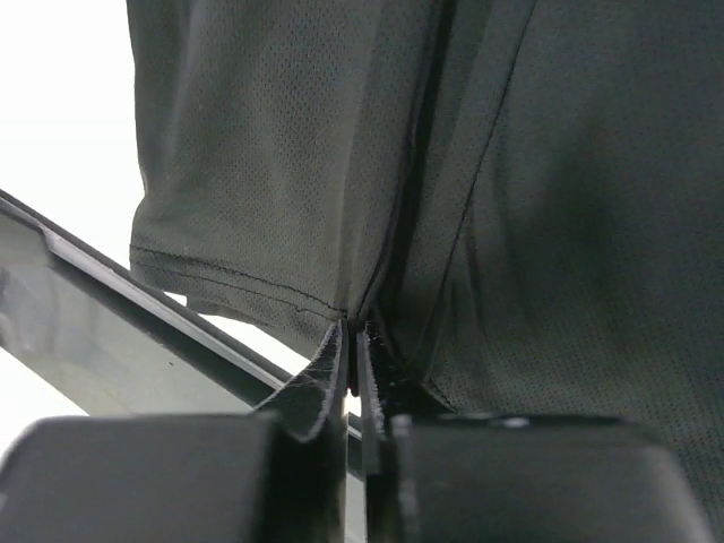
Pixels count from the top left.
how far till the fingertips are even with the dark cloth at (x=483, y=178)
0.006 m
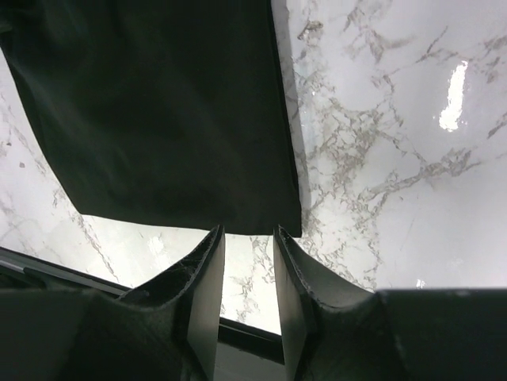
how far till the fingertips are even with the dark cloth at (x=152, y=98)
0.100 m
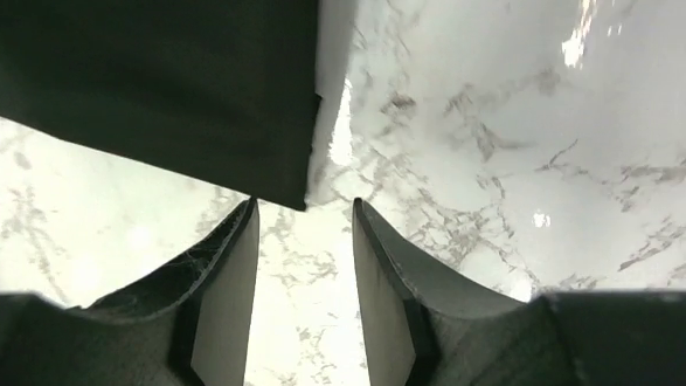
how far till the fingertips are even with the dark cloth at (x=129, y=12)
0.079 m
